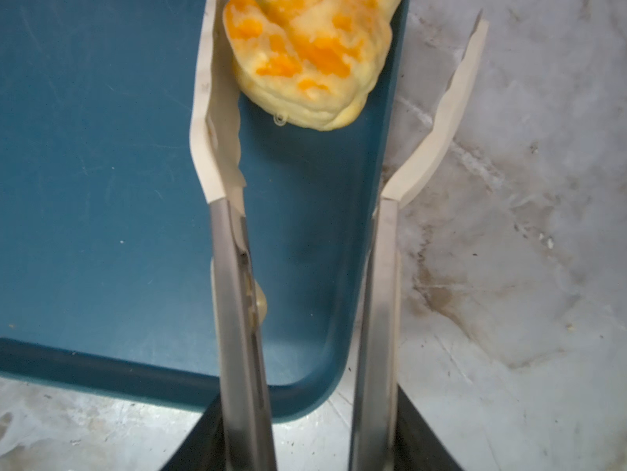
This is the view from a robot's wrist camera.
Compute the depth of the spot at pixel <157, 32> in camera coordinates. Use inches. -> 5.0 inches.
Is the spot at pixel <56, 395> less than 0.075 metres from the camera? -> no
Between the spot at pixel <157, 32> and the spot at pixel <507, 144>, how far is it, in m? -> The distance is about 0.182 metres.
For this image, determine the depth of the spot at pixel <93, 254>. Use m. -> 0.128 metres from the camera.
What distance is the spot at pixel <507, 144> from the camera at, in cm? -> Depth: 13.7 centimetres.
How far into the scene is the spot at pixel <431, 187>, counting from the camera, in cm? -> The spot at pixel <431, 187> sits about 13.7 centimetres away.
